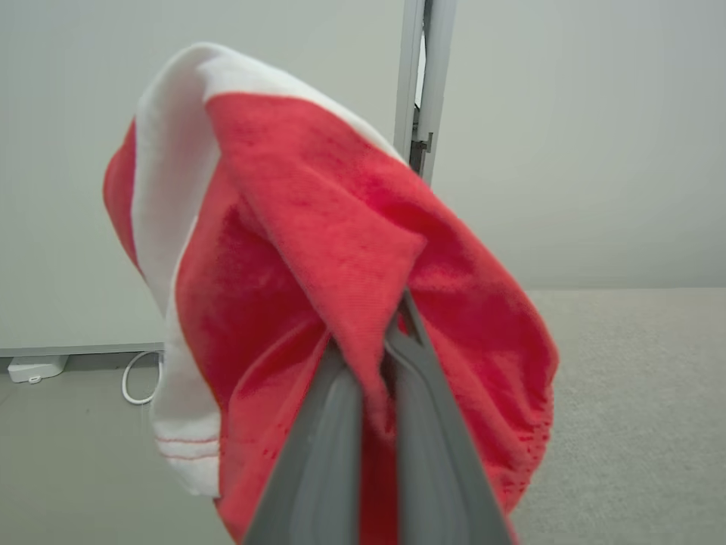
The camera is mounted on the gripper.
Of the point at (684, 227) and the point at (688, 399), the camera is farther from the point at (684, 227).
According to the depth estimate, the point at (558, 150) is 26.1 in from the camera.
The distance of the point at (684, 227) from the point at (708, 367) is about 25.1 in.
